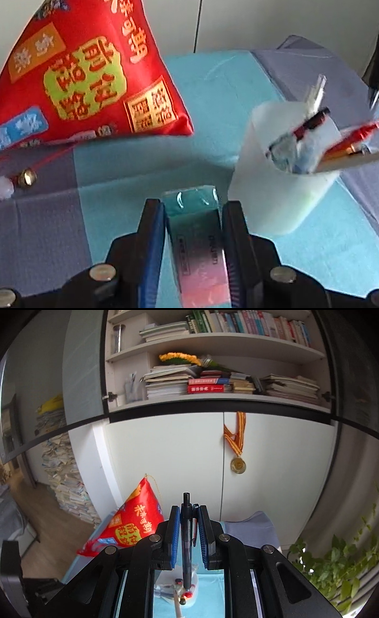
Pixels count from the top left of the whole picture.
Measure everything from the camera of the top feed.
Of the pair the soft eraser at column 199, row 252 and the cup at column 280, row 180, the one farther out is the cup.
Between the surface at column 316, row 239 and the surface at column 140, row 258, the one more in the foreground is the surface at column 140, row 258.
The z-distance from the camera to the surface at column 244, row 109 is 37.6 centimeters.
